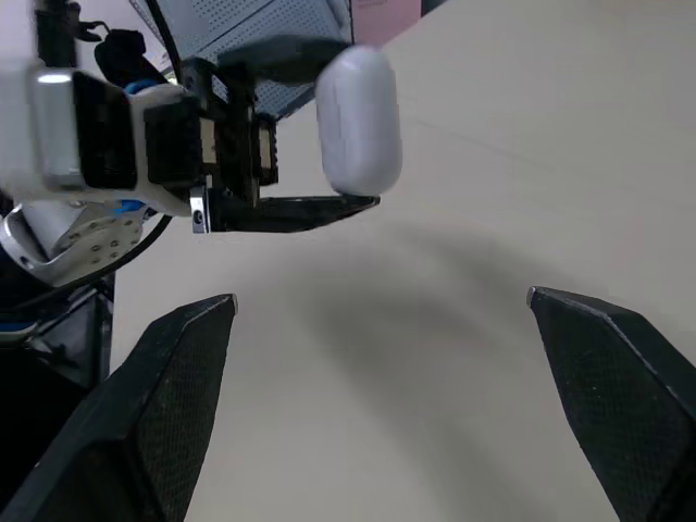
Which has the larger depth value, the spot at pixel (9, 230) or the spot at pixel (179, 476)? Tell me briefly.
That's the spot at pixel (9, 230).
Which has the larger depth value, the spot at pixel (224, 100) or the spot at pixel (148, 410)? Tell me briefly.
That's the spot at pixel (224, 100).
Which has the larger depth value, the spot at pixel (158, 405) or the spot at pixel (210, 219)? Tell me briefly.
That's the spot at pixel (210, 219).
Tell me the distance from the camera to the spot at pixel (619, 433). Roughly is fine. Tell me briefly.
Maybe 7 cm.
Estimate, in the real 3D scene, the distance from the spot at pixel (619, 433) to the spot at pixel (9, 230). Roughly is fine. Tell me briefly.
About 33 cm apart.
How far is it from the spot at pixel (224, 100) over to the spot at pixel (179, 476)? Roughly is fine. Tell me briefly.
Looks like 17 cm.
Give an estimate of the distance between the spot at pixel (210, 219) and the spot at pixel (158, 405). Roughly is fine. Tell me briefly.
Somewhere around 14 cm.
